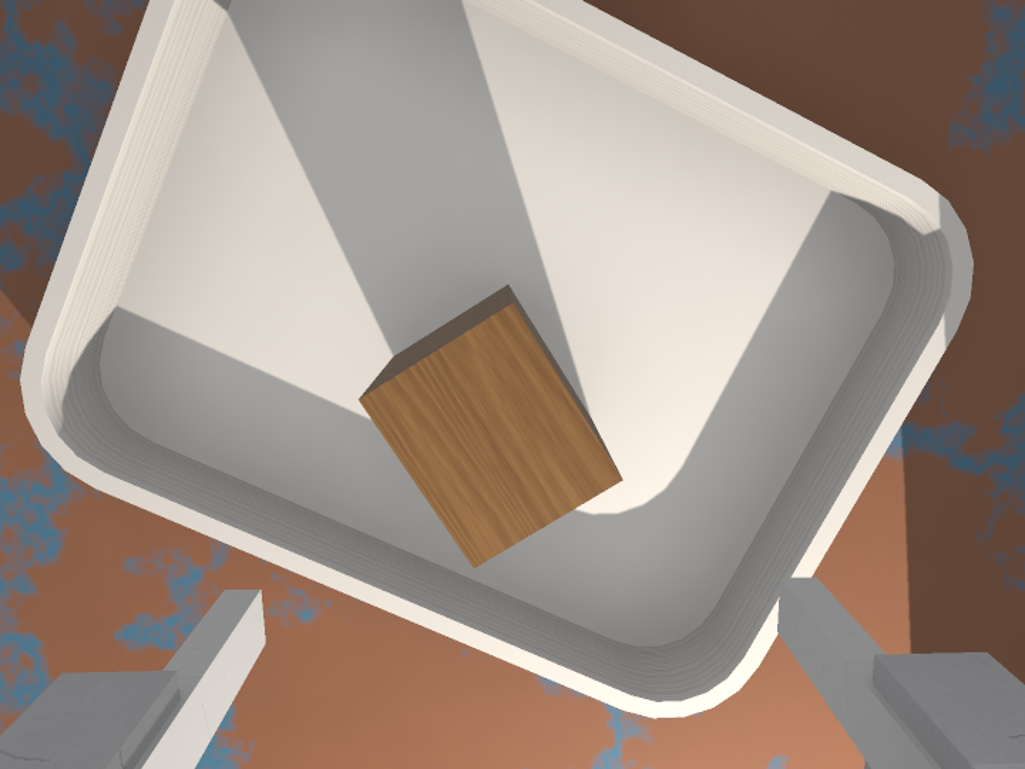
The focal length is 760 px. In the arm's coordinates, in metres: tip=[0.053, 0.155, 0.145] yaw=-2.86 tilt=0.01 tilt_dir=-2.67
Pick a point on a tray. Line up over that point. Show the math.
Tray: pixel (436, 195)
Where the gripper would land: (514, 501)
Error right in the picture ≈ -0.025 m
Error up in the picture ≈ 0.087 m
Picture right, in the arm's axes = (cos(yaw), sin(yaw)) = (cos(-2.86), sin(-2.86)) = (-0.961, -0.278)
Picture up, in the arm's axes = (-sin(yaw), cos(yaw)) = (0.278, -0.961)
Move = error right · picture right + error up · picture up = -0.025 · (-0.961, -0.278) + 0.087 · (0.278, -0.961) = (0.048, -0.077) m
Goal = tip + move = (0.053, 0.155) + (0.048, -0.077) = (0.101, 0.078) m
Distance to move = √(0.048² + (-0.077)²) = 0.091 m
Already lined up (within 0.02 m)? 0.091 ≥ 0.02, so no
